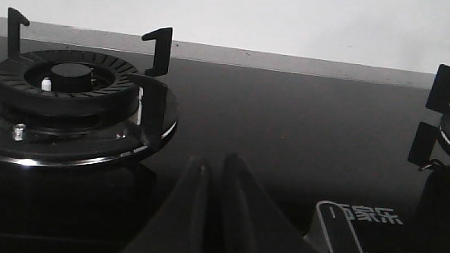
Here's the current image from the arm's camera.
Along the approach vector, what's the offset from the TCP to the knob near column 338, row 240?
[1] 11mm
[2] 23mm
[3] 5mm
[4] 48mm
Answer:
4
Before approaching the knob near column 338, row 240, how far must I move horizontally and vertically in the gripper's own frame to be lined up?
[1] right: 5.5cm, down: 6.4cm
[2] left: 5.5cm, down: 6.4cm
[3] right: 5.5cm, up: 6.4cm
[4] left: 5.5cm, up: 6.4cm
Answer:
1
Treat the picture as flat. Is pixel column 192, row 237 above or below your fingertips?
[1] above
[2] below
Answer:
2
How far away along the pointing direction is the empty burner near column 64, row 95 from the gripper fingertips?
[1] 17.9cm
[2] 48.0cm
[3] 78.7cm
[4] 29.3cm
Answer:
1
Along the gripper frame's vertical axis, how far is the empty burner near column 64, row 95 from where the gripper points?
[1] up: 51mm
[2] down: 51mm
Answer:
2
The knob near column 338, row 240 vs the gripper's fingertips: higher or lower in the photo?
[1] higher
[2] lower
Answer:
2
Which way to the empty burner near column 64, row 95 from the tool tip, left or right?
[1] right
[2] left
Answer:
2
